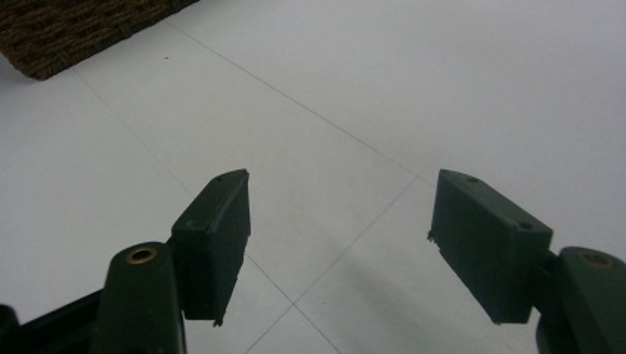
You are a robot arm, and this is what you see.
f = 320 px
The distance of point (567, 257) from the basket located at (67, 28) is about 13.6 inches.
Between point (498, 208) and the basket located at (67, 28), the object deeper in the scene is the basket located at (67, 28).
The distance between the lens and point (223, 101) is 9.0 inches.
Point (389, 145) and point (412, 217) are 1.9 inches apart.
Checking point (45, 146) against point (567, 257), the one with less depth is point (567, 257).
Point (412, 217) has a depth from the camera of 6.3 inches.
